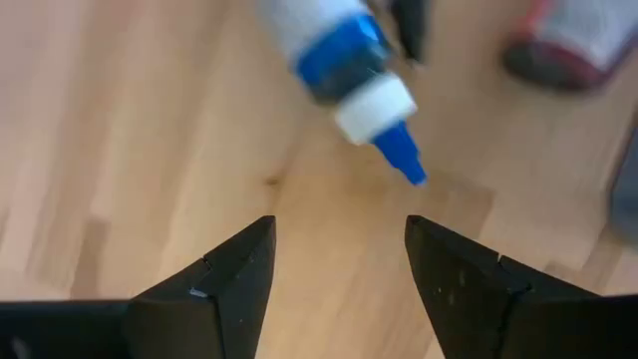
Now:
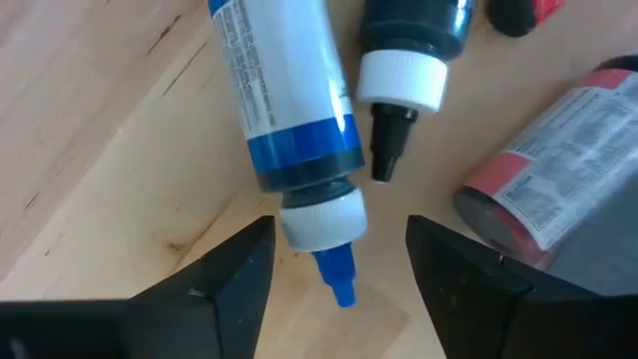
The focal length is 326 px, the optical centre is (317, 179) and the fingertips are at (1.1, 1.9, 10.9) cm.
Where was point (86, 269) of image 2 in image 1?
[213, 216]
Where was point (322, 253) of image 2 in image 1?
[381, 139]
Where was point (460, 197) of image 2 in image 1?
[509, 55]
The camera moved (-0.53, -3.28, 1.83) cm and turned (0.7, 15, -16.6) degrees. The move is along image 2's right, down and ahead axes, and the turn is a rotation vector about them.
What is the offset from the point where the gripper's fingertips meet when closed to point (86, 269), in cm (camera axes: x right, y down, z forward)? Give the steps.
Match in image 1: (213, 216)
Lens distortion: small
Without the rotation = (213, 216) rotated by (-0.7, -15, 16.6) degrees = (101, 176)
Disparity in y = 176 - 269 = -93 px
Pixels from centre = 176 - 179 = -3 px
Depth = (focal length * move down - pixels from centre * move ahead) / disparity = (326 * (-3.28) - (-3) * 1.83) / (-93) = (-1069.28 - (-5.49)) / (-93) = -1063.79 / (-93) = 11.4 cm
Right of the camera = (x - centre x) * depth / focal length = (86 - 317) * 11.4 / 326 = -8.1 cm
Down from the camera = (y - centre y) * depth / focal length = (269 - 179) * 11.4 / 326 = 3.1 cm
From the fingertips = (right, down, depth) - fingertips = (-8.1, 3.1, 11.4) - (1.1, 1.9, 10.9) = (-9.2, 1.2, 0.5) cm
Between the fingers? no
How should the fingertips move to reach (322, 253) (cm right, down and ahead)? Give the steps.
Match in image 1: (381, 139)
Lens distortion: small
Without the rotation = (381, 139) rotated by (-0.7, -15, 16.6) degrees = (304, 151)
Disparity in y = 151 - 253 = -102 px
Pixels from centre = 151 - 179 = -28 px
Depth = (focal length * move down - pixels from centre * move ahead) / disparity = (326 * (-3.28) - (-28) * 1.83) / (-102) = (-1069.28 - (-51.24)) / (-102) = -1018.04 / (-102) = 10.0 cm
Right of the camera = (x - centre x) * depth / focal length = (322 - 317) * 10.0 / 326 = 0.2 cm
Down from the camera = (y - centre y) * depth / focal length = (253 - 179) * 10.0 / 326 = 2.3 cm
From the fingertips = (right, down, depth) - fingertips = (0.2, 2.3, 10.0) - (1.1, 1.9, 10.9) = (-0.9, 0.4, -0.9) cm
Between the fingers? yes
